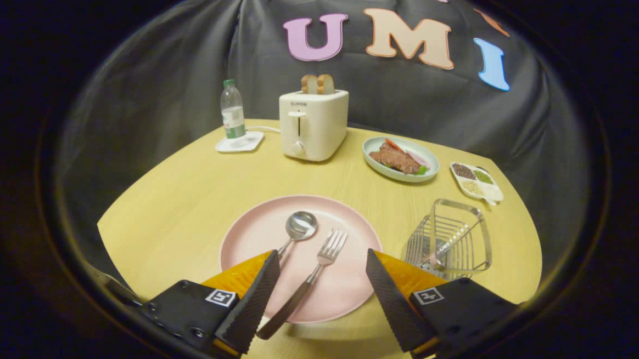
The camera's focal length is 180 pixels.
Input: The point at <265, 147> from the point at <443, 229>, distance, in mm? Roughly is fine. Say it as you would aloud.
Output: Four hundred ninety-two millimetres
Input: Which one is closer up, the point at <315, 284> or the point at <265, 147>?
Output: The point at <315, 284>
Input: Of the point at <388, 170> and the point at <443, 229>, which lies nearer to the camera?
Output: The point at <443, 229>
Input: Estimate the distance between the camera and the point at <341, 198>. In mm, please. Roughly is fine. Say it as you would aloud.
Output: Three hundred twenty-two millimetres
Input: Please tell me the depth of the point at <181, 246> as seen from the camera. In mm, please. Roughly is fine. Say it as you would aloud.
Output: Two hundred fifteen millimetres
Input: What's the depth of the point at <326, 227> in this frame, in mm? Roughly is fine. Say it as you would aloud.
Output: Two hundred fifty-seven millimetres
